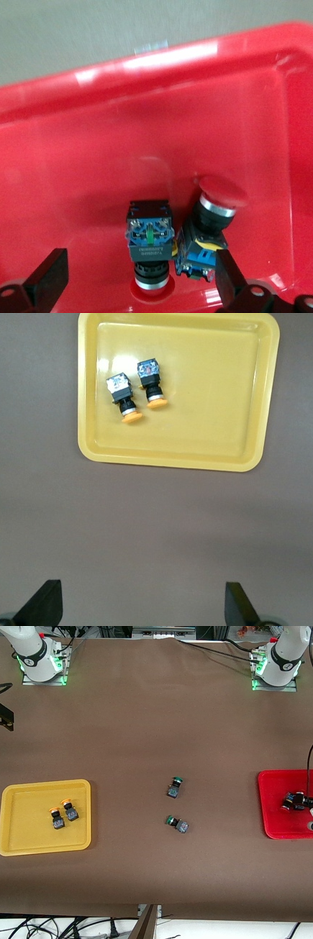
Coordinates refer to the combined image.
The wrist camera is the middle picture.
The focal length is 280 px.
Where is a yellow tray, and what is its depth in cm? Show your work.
Location: (234, 407)
Endpoints: (78, 392), (271, 392)
Size in the image = 271 - 78 = 193 px
True size ≈ 33.7 cm
Depth = focal length * true size / size in the image = 280 * 33.7 / 193 = 48.9 cm
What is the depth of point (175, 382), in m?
0.501
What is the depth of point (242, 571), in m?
0.575
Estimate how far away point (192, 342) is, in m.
0.485
